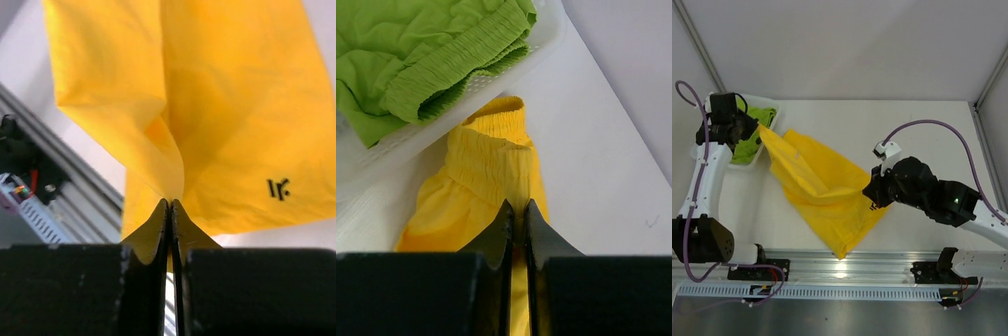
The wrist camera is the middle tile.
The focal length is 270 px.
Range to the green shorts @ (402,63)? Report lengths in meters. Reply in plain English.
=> Relative to the camera, the green shorts @ (402,63) sits at a depth of 0.282 meters.
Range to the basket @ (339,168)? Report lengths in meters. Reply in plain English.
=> Relative to the camera, the basket @ (339,168) sits at a depth of 0.262 meters.
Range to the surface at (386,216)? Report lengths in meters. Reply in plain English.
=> Relative to the camera, the surface at (386,216) sits at a depth of 0.356 meters.
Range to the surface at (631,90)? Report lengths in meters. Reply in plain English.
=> Relative to the camera, the surface at (631,90) sits at a depth of 0.547 meters.
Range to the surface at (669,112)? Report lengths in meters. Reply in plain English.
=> Relative to the camera, the surface at (669,112) sits at a depth of 0.533 meters.
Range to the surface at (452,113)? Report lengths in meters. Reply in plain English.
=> Relative to the camera, the surface at (452,113) sits at a depth of 0.273 meters.
